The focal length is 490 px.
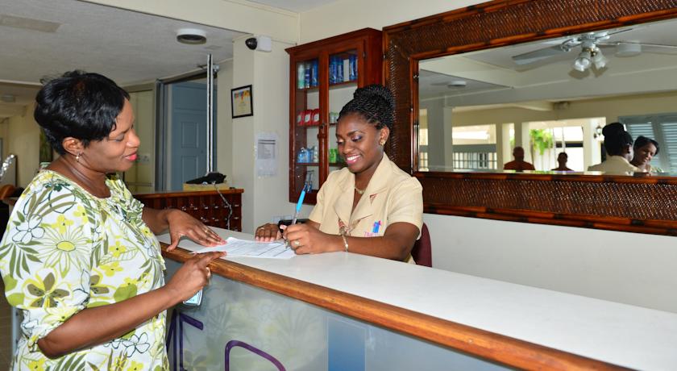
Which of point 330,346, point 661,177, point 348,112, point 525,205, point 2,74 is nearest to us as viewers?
point 330,346

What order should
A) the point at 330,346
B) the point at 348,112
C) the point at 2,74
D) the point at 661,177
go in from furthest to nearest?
the point at 2,74
the point at 661,177
the point at 348,112
the point at 330,346

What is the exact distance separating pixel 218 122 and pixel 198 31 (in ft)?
4.56

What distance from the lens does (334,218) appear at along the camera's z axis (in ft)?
6.41

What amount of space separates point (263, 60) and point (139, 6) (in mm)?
1114

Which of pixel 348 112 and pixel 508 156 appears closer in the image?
pixel 348 112

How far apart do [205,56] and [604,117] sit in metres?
3.96

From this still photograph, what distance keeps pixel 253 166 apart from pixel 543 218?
97.0 inches

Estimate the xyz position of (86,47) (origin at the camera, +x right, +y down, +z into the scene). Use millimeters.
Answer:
(-2546, -1389, 4996)

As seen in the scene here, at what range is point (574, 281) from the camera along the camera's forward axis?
2924mm

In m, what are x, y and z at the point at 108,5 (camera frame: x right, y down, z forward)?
(-1.64, -1.29, 3.53)

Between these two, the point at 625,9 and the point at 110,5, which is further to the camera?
the point at 110,5

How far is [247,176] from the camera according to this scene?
4457 mm

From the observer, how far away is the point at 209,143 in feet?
16.4

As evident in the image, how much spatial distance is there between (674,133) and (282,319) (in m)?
2.41

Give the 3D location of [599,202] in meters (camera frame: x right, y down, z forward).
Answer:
(1.48, 0.09, 2.80)

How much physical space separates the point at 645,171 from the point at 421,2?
1.92 m

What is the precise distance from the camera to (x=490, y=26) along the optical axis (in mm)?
3193

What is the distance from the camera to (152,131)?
21.4ft

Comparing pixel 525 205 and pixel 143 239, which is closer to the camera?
pixel 143 239

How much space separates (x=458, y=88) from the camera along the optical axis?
3.49 meters

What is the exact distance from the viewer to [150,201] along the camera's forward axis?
12.3 ft

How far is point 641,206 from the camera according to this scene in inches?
104
